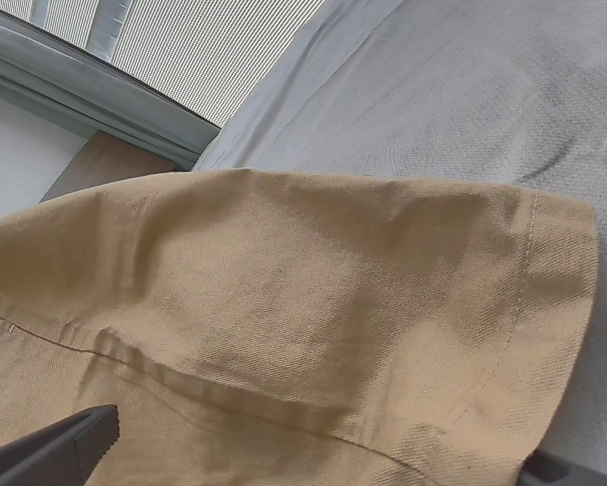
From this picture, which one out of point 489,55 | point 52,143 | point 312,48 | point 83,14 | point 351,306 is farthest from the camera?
point 52,143

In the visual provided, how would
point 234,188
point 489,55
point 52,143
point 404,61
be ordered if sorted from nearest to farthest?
1. point 234,188
2. point 489,55
3. point 404,61
4. point 52,143

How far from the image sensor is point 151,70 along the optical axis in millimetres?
1105

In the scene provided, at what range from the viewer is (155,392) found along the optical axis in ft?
0.382

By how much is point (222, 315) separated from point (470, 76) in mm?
193

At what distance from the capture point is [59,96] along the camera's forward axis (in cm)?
99.5

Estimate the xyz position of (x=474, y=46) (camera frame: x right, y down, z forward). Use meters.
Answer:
(0.116, -0.128, 0.177)

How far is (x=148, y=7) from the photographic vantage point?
2.997 feet

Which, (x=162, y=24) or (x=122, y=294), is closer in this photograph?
(x=122, y=294)

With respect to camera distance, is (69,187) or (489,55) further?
(69,187)

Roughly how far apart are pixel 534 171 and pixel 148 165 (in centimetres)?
140.2

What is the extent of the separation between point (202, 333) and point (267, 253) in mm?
39

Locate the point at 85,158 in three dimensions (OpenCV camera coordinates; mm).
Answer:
(-882, -355, 1080)

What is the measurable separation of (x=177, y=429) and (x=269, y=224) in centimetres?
9.4

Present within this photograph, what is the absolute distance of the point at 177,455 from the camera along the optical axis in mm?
109

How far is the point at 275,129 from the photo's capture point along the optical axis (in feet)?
1.552

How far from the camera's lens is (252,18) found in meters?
0.966

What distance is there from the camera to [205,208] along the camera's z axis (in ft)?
0.452

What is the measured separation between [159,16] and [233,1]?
0.966 ft

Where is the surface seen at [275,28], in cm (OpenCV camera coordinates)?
(-8.1, -76.3, 99.5)

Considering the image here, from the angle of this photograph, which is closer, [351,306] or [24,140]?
[351,306]

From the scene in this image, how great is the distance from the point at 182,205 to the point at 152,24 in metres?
1.260

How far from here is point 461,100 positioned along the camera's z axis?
0.170m
